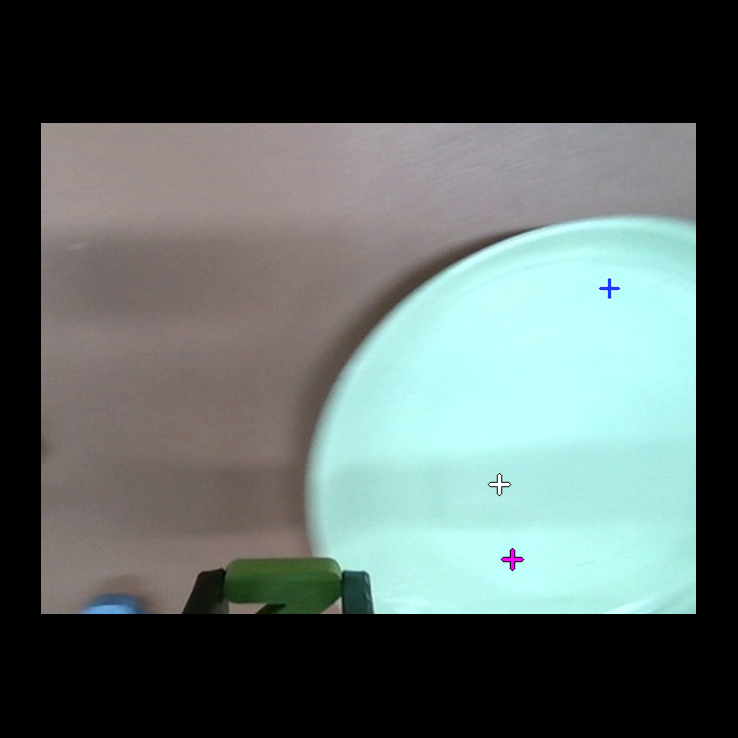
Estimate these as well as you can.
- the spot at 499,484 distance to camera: 238 mm
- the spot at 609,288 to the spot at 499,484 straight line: 86 mm
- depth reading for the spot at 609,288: 219 mm
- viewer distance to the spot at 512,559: 248 mm
